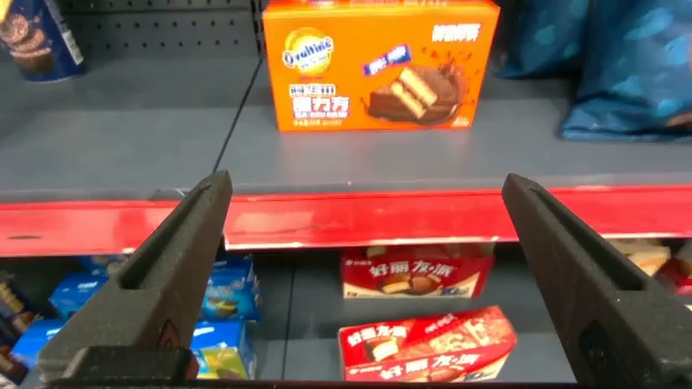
Range to point column 483, row 218? Use cm. Answer in a sentence.
I'd say 27.1 centimeters.
For my depth test, please say which of point column 549, row 177 and point column 572, row 316 is the farther object. Answer in a sentence.
That's point column 549, row 177.
Check if point column 439, row 176 is closer to camera than point column 151, row 116. True or false?
true
Point column 287, row 103 — depth? Use cm. Tell me briefly.
Somewhere near 31.3 centimeters.
Please verify whether the lens is less than 17 centimeters from point column 462, row 116. True or false?
false
Straight-line distance, point column 151, row 116 to point column 287, row 103? Use cm. Tell me briefly.
Straight line: 15.7 centimeters.
